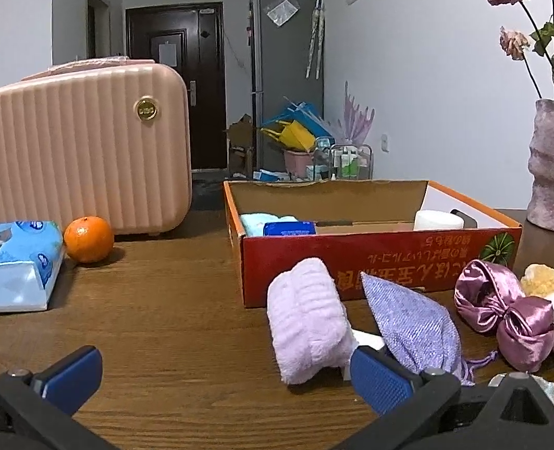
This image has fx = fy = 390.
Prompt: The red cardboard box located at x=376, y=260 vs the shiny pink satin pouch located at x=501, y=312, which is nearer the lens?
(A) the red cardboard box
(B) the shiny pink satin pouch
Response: (B)

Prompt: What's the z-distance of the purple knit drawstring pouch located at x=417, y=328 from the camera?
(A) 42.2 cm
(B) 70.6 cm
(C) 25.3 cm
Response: (C)

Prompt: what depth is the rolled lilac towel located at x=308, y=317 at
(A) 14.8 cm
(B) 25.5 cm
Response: (B)

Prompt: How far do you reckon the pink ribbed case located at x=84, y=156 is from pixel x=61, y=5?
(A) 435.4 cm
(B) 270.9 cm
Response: (B)

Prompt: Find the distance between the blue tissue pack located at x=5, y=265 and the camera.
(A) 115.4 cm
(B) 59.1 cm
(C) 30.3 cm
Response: (C)

